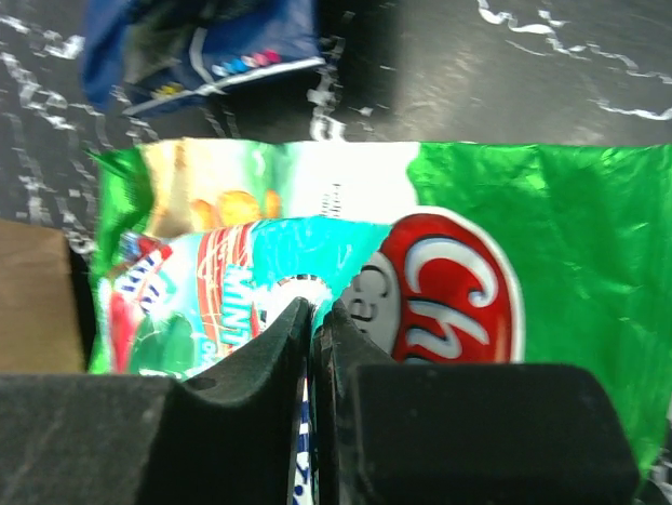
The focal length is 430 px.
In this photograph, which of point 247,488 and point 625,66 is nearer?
point 247,488

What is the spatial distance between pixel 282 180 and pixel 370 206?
0.160ft

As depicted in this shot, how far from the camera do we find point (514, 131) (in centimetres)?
17.4

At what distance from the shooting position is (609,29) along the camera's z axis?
0.158 metres

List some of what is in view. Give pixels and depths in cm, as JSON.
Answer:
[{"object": "green packet", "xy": [574, 241], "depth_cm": 15.6}]

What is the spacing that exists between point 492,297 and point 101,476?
0.147 m

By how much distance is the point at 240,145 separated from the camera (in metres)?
0.213

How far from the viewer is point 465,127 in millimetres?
185

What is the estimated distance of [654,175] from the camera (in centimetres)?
14.7

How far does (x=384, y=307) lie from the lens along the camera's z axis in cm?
16.9

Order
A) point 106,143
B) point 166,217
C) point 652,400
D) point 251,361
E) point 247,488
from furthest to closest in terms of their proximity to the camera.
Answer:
point 106,143 → point 166,217 → point 652,400 → point 251,361 → point 247,488

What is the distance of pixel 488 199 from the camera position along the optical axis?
16.9 centimetres

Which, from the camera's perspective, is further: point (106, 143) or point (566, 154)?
point (106, 143)

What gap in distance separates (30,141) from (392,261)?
1.256 ft

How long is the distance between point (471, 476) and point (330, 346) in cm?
7.1

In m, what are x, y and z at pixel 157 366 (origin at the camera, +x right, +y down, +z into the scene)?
(-0.069, 0.044, 0.164)

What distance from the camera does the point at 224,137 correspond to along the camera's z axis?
259 mm

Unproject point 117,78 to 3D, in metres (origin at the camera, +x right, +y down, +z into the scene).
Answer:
(-0.110, -0.088, 0.213)
